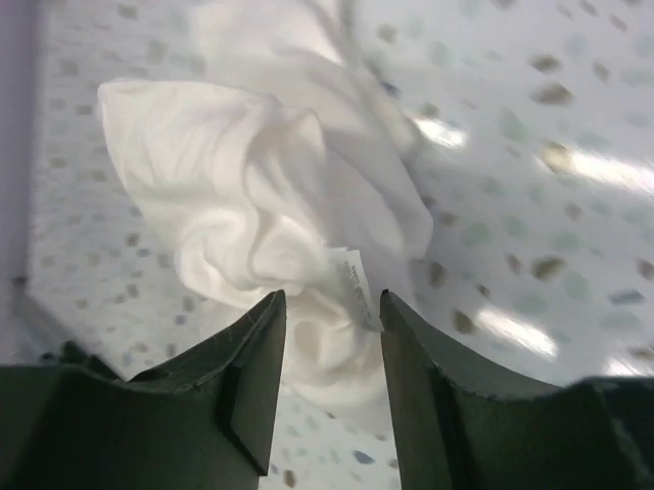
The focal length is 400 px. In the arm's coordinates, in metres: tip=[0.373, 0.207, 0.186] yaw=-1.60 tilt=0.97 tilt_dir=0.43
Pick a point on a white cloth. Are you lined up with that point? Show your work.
White cloth: at (267, 167)
Where the gripper would land if it went straight down: (463, 266)
Gap right in the image ≈ -0.048 m
Gap up in the image ≈ 0.055 m
Image right, in the arm's axes = (cos(yaw), sin(yaw)) = (cos(-1.60), sin(-1.60)) = (-0.029, -1.000)
Image up, in the arm's axes = (-sin(yaw), cos(yaw)) = (1.000, -0.029)
Move = gap right · image right + gap up · image up = -0.048 · (-0.029, -1.000) + 0.055 · (1.000, -0.029) = (0.056, 0.046) m
New position = tip + move = (0.373, 0.207) + (0.056, 0.046) = (0.429, 0.253) m
Length of the move = √(0.056² + 0.046²) = 0.072 m
Lined up (within 0.02 m)? 0.072 ≥ 0.02, so no
